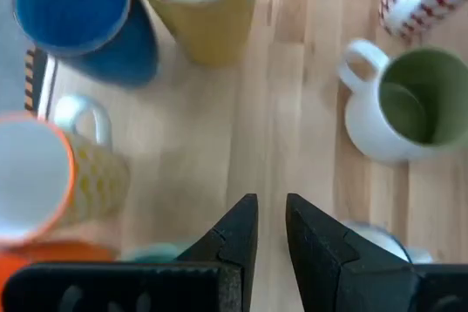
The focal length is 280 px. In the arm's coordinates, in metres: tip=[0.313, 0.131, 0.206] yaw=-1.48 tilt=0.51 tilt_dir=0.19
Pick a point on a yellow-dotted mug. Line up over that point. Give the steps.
Yellow-dotted mug: pixel (48, 177)
Where the gripper would land: (269, 204)
Gap right in the image: about -0.144 m
Gap up in the image: about 0.018 m
Image right, in the arm's axes = (cos(yaw), sin(yaw)) = (cos(-1.48), sin(-1.48)) = (0.091, -0.996)
Image up, in the arm's axes = (-sin(yaw), cos(yaw)) = (0.996, 0.091)
Move = gap right * image right + gap up * image up = -0.144 * (0.091, -0.996) + 0.018 * (0.996, 0.091) = (0.005, 0.145) m
New position = tip + move = (0.313, 0.131) + (0.005, 0.145) = (0.318, 0.276) m
Length of the move = sqrt(0.005^2 + 0.145^2) = 0.145 m
Lined up before the move (within 0.02 m)? 0.145 >= 0.02, so no
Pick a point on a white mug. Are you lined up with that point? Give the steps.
White mug: pixel (416, 107)
Where the gripper would land: (269, 204)
Gap right in the image: about 0.172 m
Gap up in the image: about 0.110 m
Image right, in the arm's axes = (cos(yaw), sin(yaw)) = (cos(-1.48), sin(-1.48)) = (0.091, -0.996)
Image up, in the arm's axes = (-sin(yaw), cos(yaw)) = (0.996, 0.091)
Move = gap right * image right + gap up * image up = 0.172 * (0.091, -0.996) + 0.110 * (0.996, 0.091) = (0.125, -0.161) m
New position = tip + move = (0.313, 0.131) + (0.125, -0.161) = (0.438, -0.030) m
Length of the move = sqrt(0.125^2 + (-0.161)^2) = 0.204 m
Lined up (within 0.02 m)? 0.204 >= 0.02, so no
